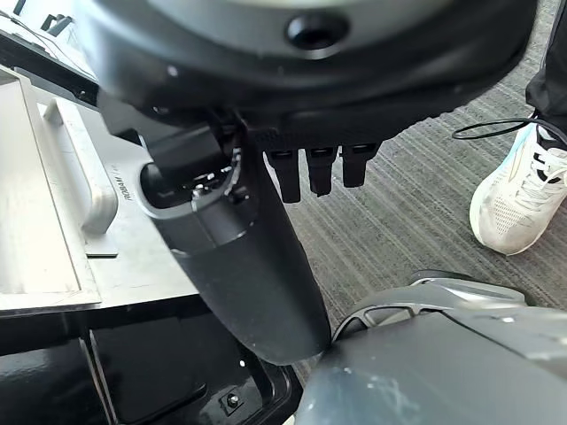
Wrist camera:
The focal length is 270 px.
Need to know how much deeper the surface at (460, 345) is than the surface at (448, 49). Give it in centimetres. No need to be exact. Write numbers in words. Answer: Three centimetres.
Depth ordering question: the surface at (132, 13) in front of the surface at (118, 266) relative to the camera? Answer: Yep.
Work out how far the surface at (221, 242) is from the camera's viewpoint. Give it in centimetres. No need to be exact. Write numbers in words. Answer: Six centimetres.
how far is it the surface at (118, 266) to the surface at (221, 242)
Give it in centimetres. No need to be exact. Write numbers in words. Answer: Twenty-one centimetres.
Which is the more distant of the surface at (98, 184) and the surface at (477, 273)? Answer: The surface at (477, 273).
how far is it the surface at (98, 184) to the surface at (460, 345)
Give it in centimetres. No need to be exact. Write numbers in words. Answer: Twenty-nine centimetres.
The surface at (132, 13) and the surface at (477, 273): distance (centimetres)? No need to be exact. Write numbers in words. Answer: Sixty-one centimetres.
